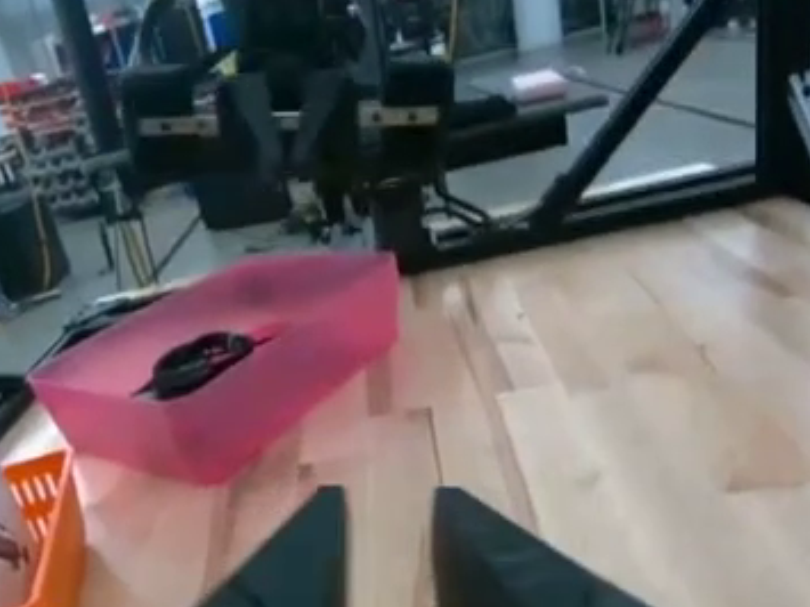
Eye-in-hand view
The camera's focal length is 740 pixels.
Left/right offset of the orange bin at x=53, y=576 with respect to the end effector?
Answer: left: 139 mm
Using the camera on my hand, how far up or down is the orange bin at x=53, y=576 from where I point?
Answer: down: 147 mm
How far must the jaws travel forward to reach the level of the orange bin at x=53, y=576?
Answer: 199 mm
